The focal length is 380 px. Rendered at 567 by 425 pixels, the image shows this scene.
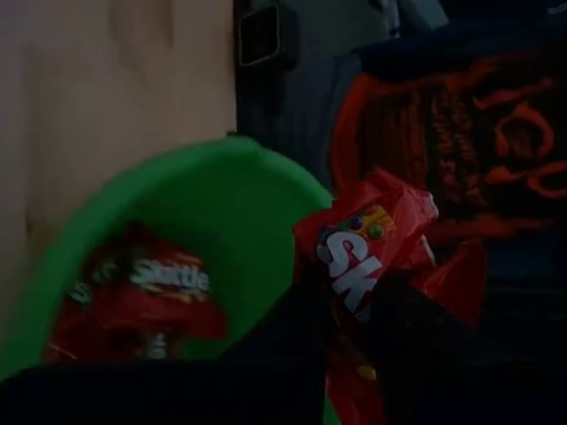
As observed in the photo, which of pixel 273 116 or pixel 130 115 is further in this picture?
pixel 273 116

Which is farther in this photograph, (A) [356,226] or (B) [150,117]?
(B) [150,117]

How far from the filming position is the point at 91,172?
0.248 meters

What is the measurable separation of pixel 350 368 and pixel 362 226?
3.6 centimetres

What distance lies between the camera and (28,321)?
10.7cm

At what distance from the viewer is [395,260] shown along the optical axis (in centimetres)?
9.4

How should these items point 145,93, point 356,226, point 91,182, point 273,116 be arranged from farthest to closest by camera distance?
point 273,116 > point 145,93 > point 91,182 > point 356,226

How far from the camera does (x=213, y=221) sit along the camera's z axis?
0.235 m

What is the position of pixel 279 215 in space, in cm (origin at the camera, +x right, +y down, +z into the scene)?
(-0.2, 0.2, 21.6)

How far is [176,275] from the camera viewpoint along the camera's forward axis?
23.5 centimetres

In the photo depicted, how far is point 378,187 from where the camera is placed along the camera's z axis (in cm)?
10.0

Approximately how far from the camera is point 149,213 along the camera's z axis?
22.9cm

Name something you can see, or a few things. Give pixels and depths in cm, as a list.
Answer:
- red candy packet [364,247]: 9.1 cm

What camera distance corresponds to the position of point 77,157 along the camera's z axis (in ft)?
0.796

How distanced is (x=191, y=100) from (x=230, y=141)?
17.0 cm

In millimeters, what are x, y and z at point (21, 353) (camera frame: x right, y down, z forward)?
(-69, 38, 106)

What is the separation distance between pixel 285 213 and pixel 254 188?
2.7 centimetres

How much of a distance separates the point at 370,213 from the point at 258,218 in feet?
0.441
